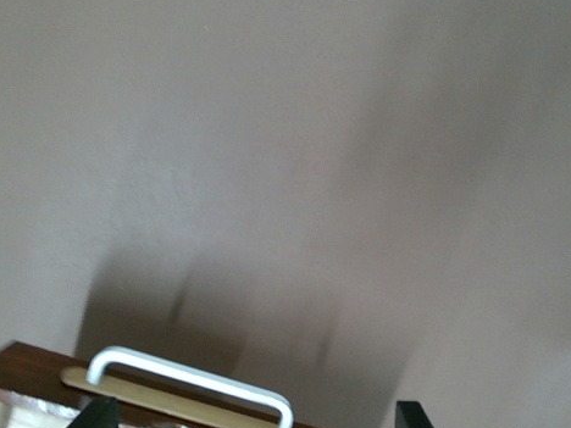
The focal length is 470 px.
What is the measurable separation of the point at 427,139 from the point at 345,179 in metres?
0.094

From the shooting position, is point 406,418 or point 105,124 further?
point 105,124

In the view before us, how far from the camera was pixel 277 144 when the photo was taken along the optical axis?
48.9cm

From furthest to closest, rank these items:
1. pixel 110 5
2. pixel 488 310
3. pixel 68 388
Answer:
pixel 488 310 > pixel 110 5 > pixel 68 388

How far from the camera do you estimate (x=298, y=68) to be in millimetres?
479

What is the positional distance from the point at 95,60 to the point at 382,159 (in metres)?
0.304

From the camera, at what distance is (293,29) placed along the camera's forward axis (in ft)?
1.554

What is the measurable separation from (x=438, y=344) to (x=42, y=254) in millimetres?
445

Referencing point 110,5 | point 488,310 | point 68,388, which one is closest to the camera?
point 68,388

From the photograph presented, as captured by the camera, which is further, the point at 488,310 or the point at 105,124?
the point at 488,310

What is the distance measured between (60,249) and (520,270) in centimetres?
49.8

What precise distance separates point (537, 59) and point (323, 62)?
0.216 meters

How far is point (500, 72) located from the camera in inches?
18.93

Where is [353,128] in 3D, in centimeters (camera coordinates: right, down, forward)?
(6.9, -8.7, 48.8)

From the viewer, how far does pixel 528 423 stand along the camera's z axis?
1.757 feet

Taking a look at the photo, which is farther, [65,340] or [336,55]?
[65,340]

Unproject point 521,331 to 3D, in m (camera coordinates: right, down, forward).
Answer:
(0.267, 0.132, 0.520)

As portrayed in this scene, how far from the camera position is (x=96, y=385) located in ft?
1.194

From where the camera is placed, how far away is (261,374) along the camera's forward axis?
524 mm

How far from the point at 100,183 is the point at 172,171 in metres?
0.076

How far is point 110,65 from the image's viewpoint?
0.477 meters

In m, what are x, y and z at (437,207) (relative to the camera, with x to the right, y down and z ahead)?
(0.161, -0.006, 0.500)

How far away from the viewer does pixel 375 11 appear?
1.548 ft
